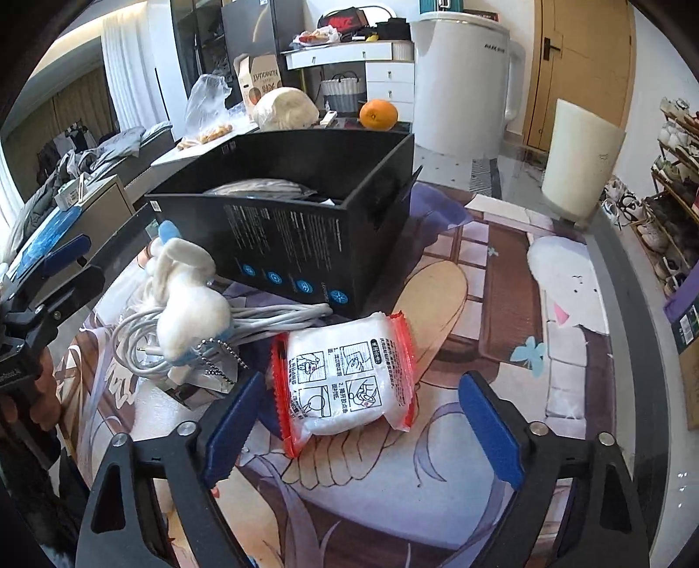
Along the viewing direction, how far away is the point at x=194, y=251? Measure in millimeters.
113
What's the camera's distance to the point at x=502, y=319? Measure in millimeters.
149
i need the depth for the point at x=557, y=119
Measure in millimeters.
172
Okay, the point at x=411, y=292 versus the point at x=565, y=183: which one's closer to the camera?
point at x=411, y=292
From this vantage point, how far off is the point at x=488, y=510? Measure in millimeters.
84
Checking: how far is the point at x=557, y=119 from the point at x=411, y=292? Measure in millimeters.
253
